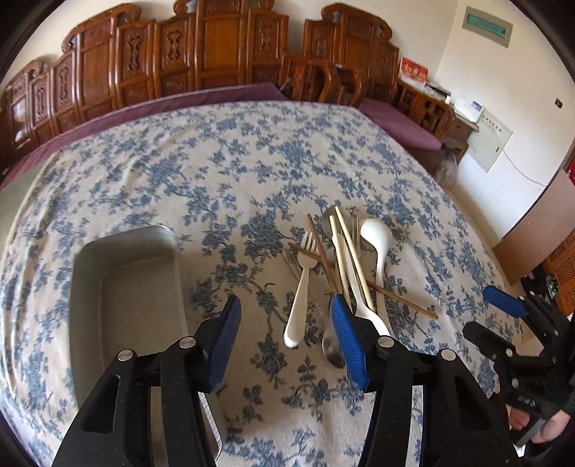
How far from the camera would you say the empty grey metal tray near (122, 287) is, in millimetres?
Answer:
roughly 188 millimetres
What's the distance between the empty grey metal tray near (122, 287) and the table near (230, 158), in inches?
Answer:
roughly 10.2 inches
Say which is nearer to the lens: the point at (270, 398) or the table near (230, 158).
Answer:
the point at (270, 398)
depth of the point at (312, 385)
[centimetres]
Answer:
roughly 17.0 centimetres
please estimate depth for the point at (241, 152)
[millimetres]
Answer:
roughly 354 millimetres
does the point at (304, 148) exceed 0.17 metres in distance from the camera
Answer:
yes
